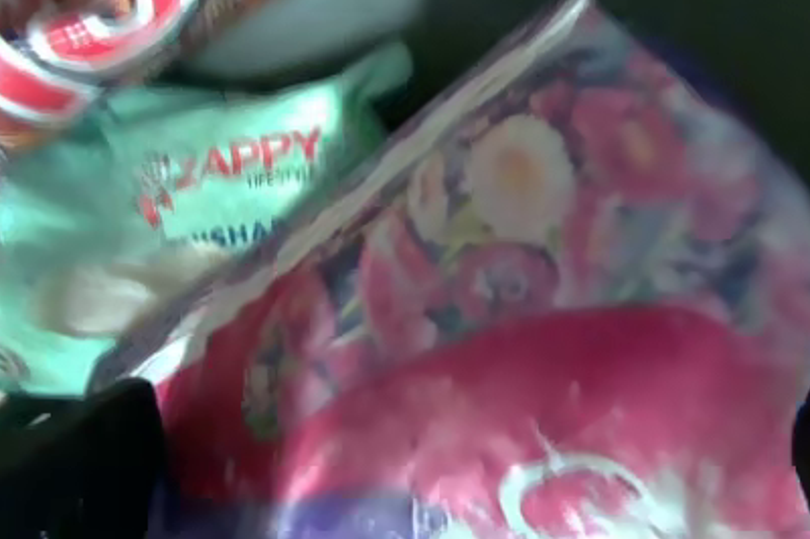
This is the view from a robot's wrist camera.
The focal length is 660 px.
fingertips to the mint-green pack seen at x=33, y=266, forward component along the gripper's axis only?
About 4.1 centimeters

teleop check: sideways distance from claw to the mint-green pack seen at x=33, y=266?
Left 8.9 centimeters

